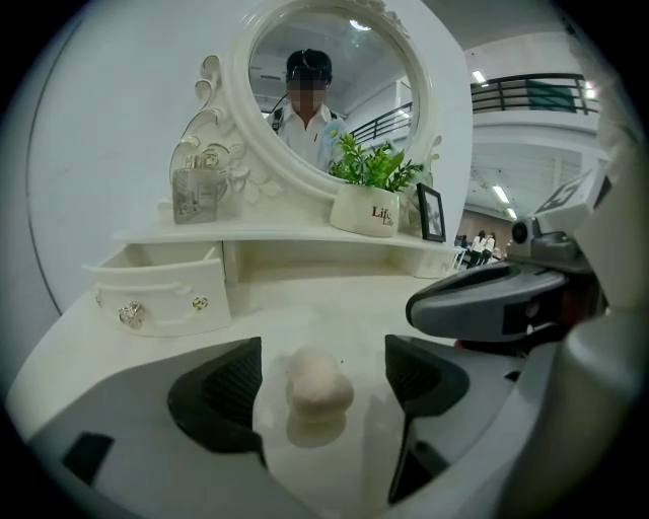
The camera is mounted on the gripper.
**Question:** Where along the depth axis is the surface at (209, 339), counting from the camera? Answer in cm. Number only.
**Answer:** 12.2

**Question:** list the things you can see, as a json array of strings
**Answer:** ["white vanity table", "mirror", "potted plant", "small black picture frame", "open drawer", "clear container", "pale rounded object", "gripper jaws", "railing", "ceiling lights"]

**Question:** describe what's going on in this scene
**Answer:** a gripper is reaching over a white vanity table, with a small pale rounded object sitting between its jaws. behind it are an ornate mirror, a potted plant, a small frame and an open drawer. the room looks like a big indoor space with an upper level and a railing on the right.

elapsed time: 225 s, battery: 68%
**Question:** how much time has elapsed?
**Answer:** 225 s

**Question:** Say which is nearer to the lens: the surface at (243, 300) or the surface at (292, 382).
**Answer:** surface at (292, 382)

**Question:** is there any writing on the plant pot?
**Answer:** yes, there is

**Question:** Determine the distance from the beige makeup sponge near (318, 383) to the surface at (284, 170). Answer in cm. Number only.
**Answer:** 31.1

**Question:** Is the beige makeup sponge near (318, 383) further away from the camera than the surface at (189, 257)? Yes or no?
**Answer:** No

